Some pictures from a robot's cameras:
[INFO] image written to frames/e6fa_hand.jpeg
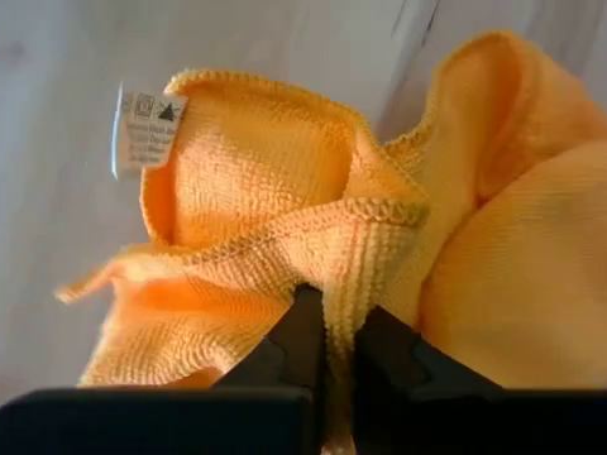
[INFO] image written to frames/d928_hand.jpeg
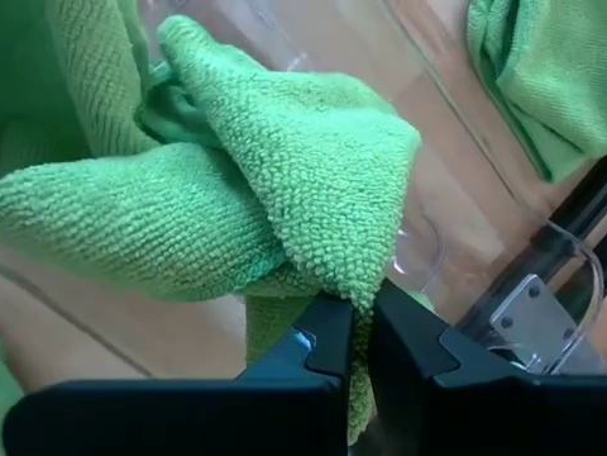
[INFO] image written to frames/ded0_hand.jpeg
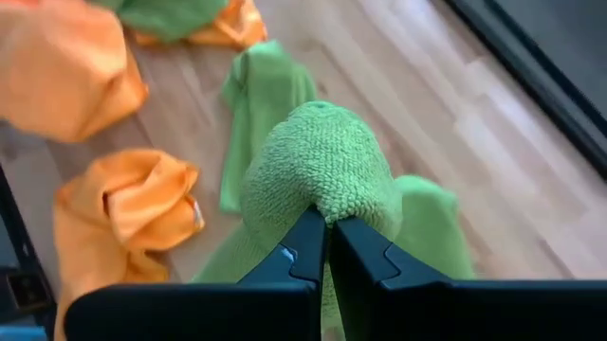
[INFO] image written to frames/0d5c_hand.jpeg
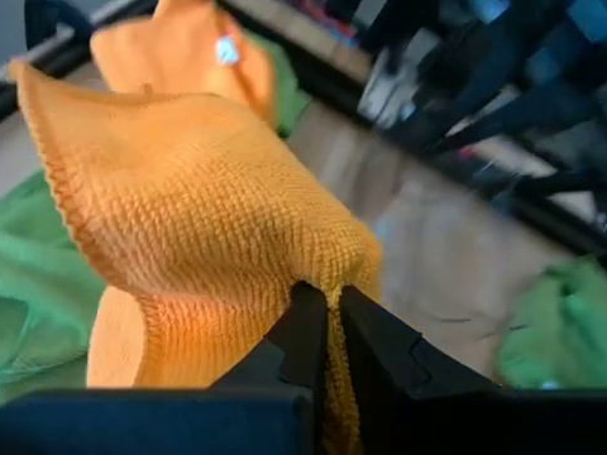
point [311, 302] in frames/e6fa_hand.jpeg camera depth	0.09 metres
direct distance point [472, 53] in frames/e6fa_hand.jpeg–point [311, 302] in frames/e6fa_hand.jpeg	0.10 metres
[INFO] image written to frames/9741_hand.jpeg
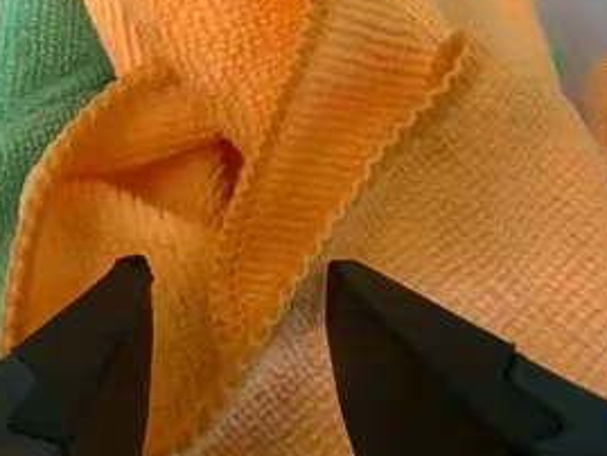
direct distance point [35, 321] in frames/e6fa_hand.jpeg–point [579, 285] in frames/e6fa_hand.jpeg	0.20 metres
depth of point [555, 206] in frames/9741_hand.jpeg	0.16 metres
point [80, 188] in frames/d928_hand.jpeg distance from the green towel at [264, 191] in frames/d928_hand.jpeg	0.04 metres
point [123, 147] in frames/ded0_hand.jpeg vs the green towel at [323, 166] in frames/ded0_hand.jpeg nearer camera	The green towel at [323, 166] in frames/ded0_hand.jpeg
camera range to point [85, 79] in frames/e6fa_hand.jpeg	0.16 metres
